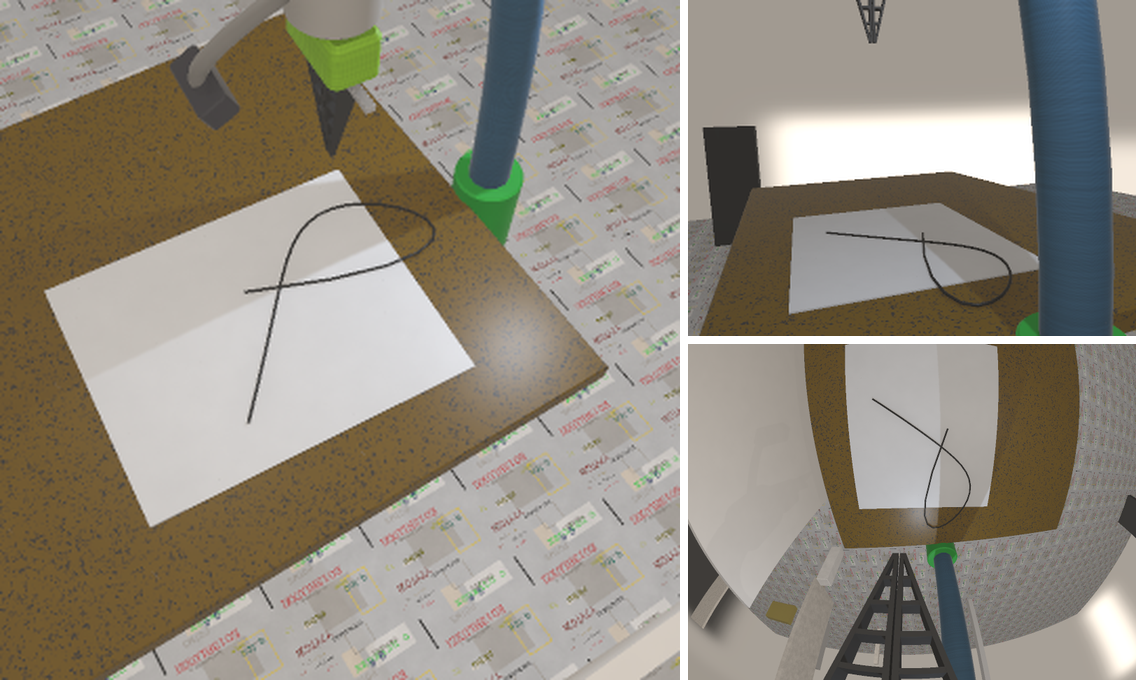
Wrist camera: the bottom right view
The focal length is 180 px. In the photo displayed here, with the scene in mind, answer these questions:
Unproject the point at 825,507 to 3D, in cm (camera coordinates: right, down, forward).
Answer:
(-77.3, -4.0, 150.6)

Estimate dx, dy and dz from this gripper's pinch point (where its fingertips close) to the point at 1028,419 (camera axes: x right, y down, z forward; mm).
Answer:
(291, -255, 208)

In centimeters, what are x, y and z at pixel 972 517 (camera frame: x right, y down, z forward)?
(16.1, 1.4, 47.6)

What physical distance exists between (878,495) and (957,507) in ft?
0.66

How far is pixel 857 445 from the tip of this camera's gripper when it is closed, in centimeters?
32.5

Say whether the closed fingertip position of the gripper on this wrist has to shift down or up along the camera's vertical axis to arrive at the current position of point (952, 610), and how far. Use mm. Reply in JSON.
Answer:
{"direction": "down", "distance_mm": 168}

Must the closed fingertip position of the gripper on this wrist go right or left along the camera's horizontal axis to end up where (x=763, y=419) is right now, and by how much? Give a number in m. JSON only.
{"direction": "left", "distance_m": 0.480}

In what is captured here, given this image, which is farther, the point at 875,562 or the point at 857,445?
the point at 875,562

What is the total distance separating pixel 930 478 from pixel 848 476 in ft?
0.65

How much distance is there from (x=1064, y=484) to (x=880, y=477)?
21.19 inches

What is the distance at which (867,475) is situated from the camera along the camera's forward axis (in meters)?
0.42

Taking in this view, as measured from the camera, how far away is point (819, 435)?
0.37 m

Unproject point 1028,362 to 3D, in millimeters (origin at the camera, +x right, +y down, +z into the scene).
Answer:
(276, -354, 269)

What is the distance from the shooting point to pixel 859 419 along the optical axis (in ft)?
1.16

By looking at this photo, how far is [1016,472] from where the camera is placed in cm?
41.1

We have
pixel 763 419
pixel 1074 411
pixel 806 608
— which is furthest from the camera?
pixel 806 608

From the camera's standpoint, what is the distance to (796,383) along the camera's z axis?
1.810 feet

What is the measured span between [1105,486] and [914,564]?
2581mm

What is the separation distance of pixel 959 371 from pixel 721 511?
64.5 centimetres

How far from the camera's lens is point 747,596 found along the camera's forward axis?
0.32 metres

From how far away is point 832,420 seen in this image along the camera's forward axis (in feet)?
1.15

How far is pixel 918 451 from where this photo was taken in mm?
390

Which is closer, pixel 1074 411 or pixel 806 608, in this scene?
pixel 1074 411

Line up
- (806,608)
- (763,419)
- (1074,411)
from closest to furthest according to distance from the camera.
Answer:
1. (1074,411)
2. (763,419)
3. (806,608)

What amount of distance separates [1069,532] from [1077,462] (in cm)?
91.5

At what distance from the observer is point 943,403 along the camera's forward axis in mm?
336
